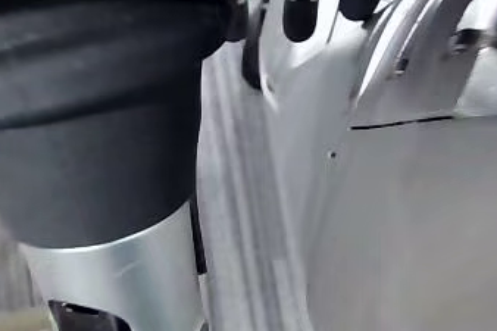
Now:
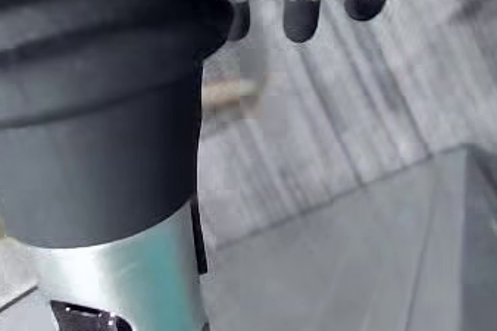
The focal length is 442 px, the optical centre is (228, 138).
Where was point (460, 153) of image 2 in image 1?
out of view
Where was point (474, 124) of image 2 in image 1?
out of view
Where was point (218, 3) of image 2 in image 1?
on the gripper
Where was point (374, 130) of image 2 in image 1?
out of view
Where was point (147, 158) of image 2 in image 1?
on the gripper
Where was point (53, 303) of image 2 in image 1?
on the gripper
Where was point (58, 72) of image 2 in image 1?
on the gripper
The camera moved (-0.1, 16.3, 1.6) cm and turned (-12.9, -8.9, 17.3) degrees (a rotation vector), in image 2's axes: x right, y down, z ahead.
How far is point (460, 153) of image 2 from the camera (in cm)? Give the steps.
Same point in image 1: out of view, so can't triangulate
Estimated depth ≈ 57.1 cm
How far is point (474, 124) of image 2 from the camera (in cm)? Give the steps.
Same point in image 1: out of view, so can't triangulate
Estimated depth ≈ 58.3 cm
